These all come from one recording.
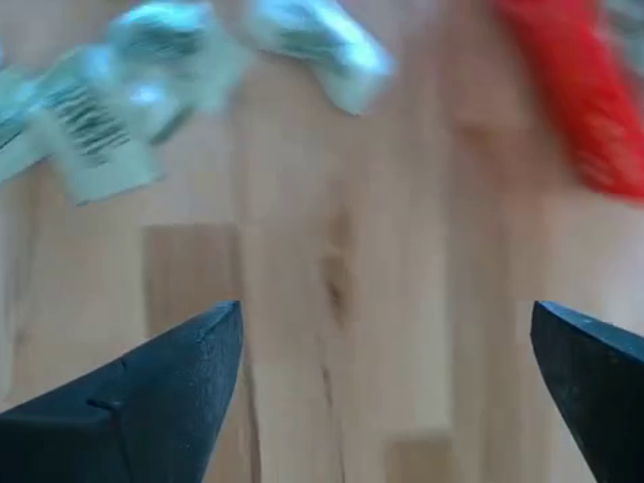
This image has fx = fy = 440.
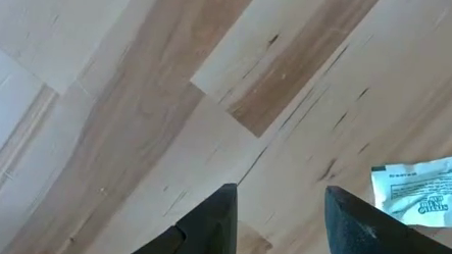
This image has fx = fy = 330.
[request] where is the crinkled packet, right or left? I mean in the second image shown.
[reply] Right
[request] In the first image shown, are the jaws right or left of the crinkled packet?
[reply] Right
